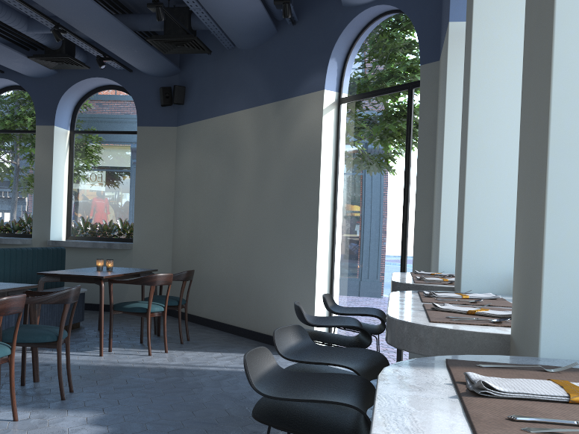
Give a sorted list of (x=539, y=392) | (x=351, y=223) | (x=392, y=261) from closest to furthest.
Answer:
(x=539, y=392), (x=392, y=261), (x=351, y=223)

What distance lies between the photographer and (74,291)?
4.57m

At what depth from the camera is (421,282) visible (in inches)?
131

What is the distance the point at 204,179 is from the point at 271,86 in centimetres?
177

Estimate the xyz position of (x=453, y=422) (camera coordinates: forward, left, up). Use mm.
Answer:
(798, -198, -249)

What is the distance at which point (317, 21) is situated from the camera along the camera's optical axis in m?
6.82

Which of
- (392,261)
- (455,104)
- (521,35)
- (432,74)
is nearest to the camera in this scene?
(521,35)

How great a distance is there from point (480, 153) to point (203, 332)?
18.2 feet

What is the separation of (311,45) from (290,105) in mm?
655

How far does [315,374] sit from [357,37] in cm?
500

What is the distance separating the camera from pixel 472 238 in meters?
2.89

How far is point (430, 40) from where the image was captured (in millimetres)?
5560

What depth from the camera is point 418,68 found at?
5940mm

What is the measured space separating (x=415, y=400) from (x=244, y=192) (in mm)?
6972

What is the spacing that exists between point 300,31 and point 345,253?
241cm

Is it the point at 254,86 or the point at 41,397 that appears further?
the point at 254,86

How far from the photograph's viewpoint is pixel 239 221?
310 inches

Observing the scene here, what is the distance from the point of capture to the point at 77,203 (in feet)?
33.2

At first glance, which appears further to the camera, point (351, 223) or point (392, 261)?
point (351, 223)

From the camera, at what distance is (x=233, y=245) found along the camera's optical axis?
26.2ft

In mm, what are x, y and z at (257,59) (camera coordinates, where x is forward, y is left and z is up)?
(7727, 378, 1825)

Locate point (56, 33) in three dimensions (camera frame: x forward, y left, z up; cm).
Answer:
(733, 258, 204)

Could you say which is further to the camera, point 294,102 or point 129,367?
point 294,102
